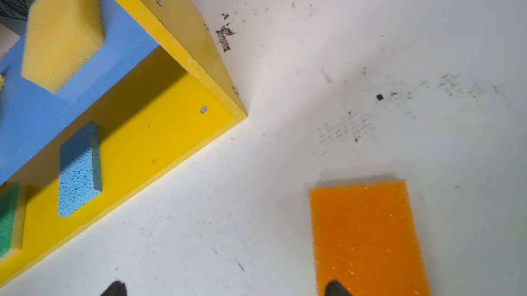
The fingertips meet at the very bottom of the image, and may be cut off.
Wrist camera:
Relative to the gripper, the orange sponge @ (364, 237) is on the right.
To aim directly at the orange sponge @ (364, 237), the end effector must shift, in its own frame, down.
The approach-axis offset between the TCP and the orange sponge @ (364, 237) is 8 cm.
